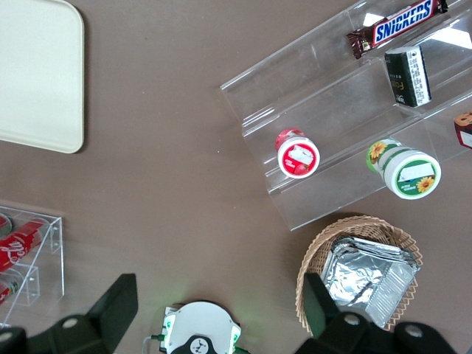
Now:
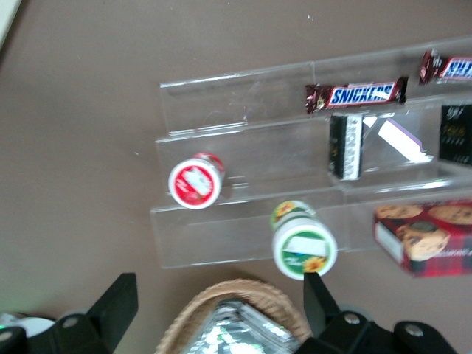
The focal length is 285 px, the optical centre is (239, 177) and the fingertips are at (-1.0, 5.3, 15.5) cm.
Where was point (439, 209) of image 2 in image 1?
out of view
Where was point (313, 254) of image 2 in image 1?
[423, 176]
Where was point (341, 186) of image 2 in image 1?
[417, 113]
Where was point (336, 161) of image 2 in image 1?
[406, 93]
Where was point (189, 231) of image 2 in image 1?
[302, 196]
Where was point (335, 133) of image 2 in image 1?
[397, 70]
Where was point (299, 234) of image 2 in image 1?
[407, 165]
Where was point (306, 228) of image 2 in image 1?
[411, 159]
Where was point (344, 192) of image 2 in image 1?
[422, 116]
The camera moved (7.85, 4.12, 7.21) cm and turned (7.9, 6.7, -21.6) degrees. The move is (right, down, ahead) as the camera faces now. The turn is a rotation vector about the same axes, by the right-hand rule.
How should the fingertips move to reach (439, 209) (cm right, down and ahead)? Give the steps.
Match in image 1: out of view, so can't triangulate
Depth ≈ 29.4 cm
Right of the camera ≈ 20.9 cm
Down from the camera ≈ 3.4 cm
Offset = (right, down, depth) - fingertips = (20.9, 3.4, 29.4) - (-1.0, 5.3, 15.5) = (21.9, -1.9, 13.9) cm
Between the fingers? no
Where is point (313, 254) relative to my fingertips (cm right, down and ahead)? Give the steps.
Match in image 1: (423, 176)
Lens distortion: small
Corrected for the turn = (423, 176) rotated by (-7.9, -6.7, 21.6) degrees = (364, 273)
Shift in x = 364 - 313 = 51 px
Pixels from centre = 364 - 239 = 125 px
Depth = (focal length · move right - pixels from centre · move ahead) / shift = (285 · 7.85 - 125 · 7.21) / 51 = (2237.25 - 901.25) / 51 = 1336 / 51 = 26.2 cm
Right of the camera = (x - centre x) · depth / focal length = (313 - 239) · 26.2 / 285 = 6.8 cm
Down from the camera = (y - centre y) · depth / focal length = (254 - 177) · 26.2 / 285 = 7.1 cm
Offset = (right, down, depth) - fingertips = (6.8, 7.1, 26.2) - (-1.0, 5.3, 15.5) = (7.8, 1.8, 10.7) cm
Between the fingers? no
